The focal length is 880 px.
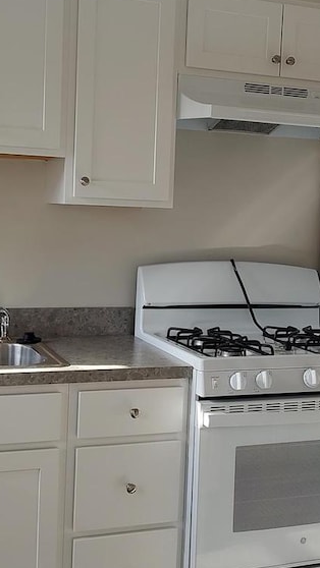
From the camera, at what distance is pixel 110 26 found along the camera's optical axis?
2913mm

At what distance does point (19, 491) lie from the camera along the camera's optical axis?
2634 mm

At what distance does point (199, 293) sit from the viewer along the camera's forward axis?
3365 millimetres

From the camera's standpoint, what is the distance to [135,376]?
273cm

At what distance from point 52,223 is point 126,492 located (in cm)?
103

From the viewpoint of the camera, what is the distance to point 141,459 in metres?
2.78

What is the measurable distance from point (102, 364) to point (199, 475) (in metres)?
0.46

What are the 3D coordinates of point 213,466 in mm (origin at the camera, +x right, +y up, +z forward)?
(167, -569, 2761)

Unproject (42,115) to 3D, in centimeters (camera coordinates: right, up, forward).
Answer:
(-38, 55, 285)

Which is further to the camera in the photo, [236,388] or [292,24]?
[292,24]

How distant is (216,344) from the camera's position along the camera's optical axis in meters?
2.92

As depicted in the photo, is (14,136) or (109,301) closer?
(14,136)

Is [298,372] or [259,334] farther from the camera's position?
[259,334]

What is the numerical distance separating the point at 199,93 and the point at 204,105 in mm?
134

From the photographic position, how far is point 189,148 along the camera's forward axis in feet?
11.2

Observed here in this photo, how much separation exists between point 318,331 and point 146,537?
3.39ft

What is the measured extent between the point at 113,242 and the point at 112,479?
0.96 metres

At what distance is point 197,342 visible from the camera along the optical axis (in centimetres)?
302

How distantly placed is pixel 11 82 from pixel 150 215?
81cm

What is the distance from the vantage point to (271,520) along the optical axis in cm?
286

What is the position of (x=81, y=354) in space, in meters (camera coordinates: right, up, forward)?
(-0.26, -0.23, 2.91)
